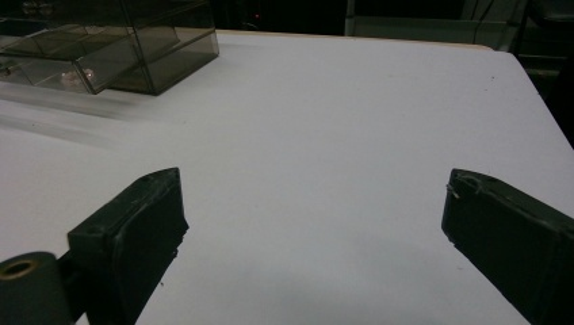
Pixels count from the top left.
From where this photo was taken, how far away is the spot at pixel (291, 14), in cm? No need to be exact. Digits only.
168
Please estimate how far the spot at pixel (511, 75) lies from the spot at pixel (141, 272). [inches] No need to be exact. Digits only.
15
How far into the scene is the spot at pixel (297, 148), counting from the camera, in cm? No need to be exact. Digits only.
23
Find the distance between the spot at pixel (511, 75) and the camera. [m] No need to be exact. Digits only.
0.32
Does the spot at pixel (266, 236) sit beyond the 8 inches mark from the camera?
Nope.
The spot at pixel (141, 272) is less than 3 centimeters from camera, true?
Nope.
